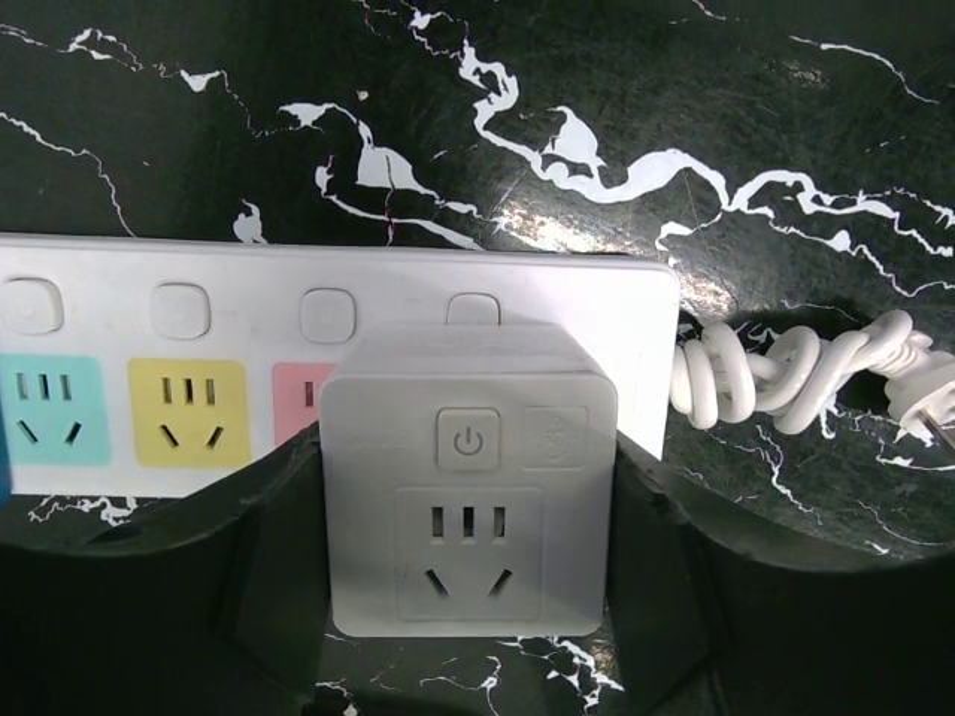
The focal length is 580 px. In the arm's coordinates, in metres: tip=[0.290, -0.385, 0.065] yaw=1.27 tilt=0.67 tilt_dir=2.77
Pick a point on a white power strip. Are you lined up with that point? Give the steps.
White power strip: pixel (160, 361)
Where the gripper would land, going straight down: (472, 438)
Error right in the image: about -0.090 m
Error up in the image: about 0.014 m
Image right, in the arm's axes = (cos(yaw), sin(yaw)) = (cos(1.27), sin(1.27)) = (0.296, 0.955)
Image up, in the arm's axes = (-sin(yaw), cos(yaw)) = (-0.955, 0.296)
Move = error right * image right + error up * image up = -0.090 * (0.296, 0.955) + 0.014 * (-0.955, 0.296) = (-0.040, -0.082) m
Goal = tip + move = (0.290, -0.385) + (-0.040, -0.082) = (0.250, -0.467) m
Distance to move = sqrt((-0.040)^2 + (-0.082)^2) = 0.091 m
Lined up (within 0.02 m)? 0.091 >= 0.02, so no
